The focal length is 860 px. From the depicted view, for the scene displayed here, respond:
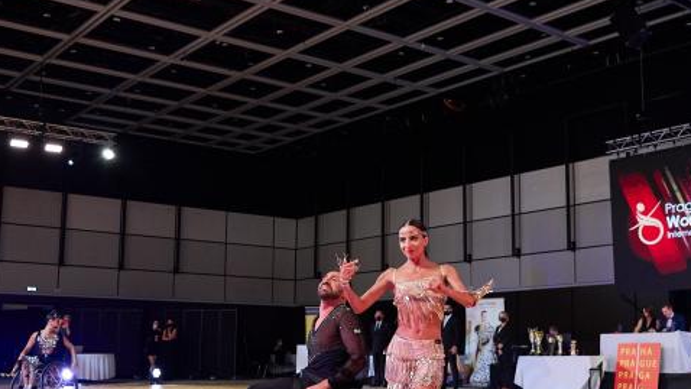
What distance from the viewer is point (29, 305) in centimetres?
2147

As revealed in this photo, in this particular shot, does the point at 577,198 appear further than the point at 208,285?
No

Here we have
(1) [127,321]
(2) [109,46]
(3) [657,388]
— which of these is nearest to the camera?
(3) [657,388]

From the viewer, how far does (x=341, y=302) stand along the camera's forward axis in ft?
16.5

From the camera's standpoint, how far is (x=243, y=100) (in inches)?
777

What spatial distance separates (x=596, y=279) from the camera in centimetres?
1672

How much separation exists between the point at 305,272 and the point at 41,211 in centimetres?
743

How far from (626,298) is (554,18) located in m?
5.53

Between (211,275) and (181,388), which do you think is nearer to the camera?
(181,388)

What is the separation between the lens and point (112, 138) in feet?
67.3

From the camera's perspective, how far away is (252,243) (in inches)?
990

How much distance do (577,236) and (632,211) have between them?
237 centimetres

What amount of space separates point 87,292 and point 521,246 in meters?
11.1

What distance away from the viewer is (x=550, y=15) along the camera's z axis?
561 inches

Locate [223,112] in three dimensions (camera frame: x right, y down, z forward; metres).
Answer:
(-2.87, -1.94, 20.67)

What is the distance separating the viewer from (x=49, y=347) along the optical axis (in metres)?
11.1

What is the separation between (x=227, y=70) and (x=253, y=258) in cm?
877

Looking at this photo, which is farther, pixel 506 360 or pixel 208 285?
pixel 208 285

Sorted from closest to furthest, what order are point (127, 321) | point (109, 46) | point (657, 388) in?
point (657, 388) < point (109, 46) < point (127, 321)

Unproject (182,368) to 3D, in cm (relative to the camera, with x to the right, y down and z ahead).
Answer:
(-436, 468, 2342)

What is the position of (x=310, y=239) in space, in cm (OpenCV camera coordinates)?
(-102, 132, 2537)

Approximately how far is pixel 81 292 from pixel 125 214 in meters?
2.34

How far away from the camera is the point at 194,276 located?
940 inches
